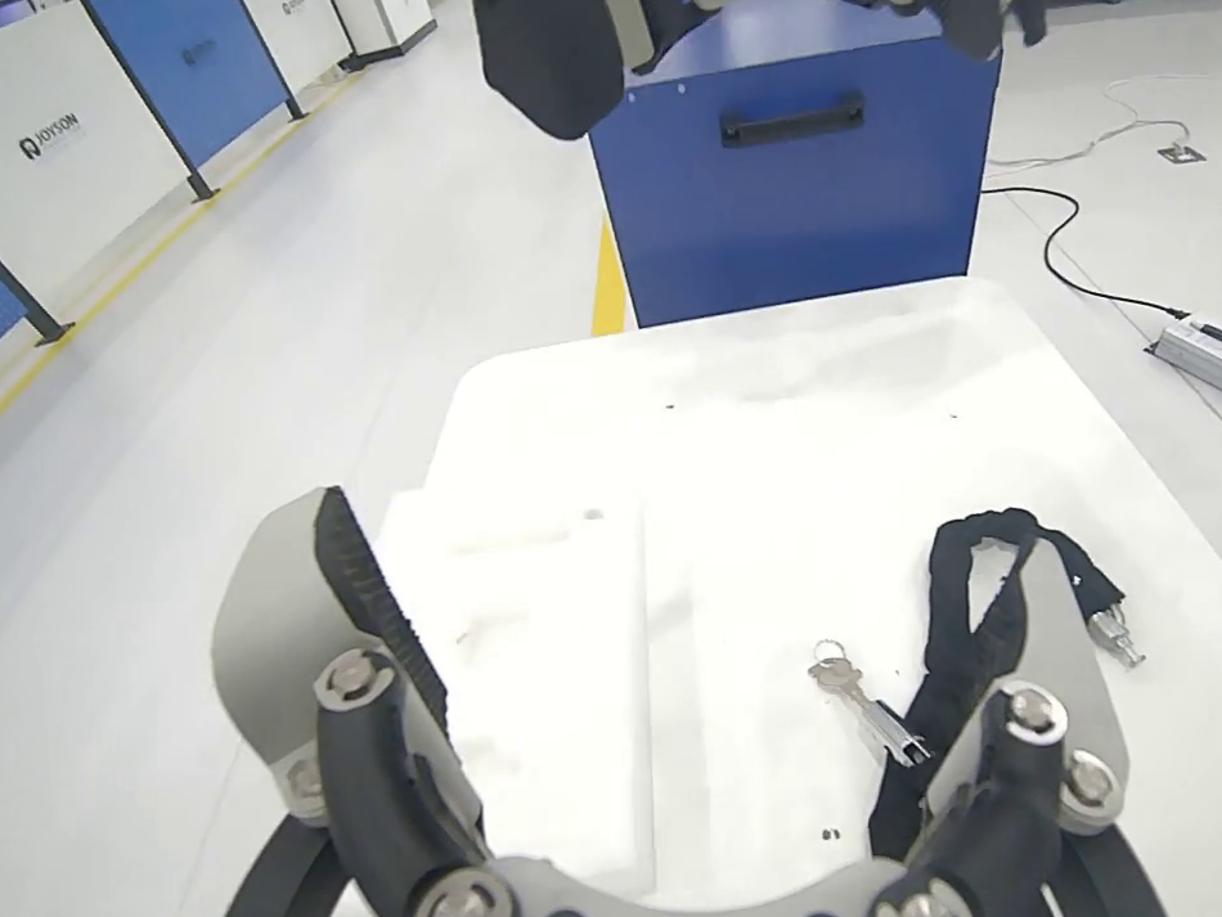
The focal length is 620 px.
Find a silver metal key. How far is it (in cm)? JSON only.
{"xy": [834, 670], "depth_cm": 38.6}
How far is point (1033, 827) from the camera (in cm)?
6.9
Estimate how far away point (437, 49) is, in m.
5.173
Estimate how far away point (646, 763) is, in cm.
33.9
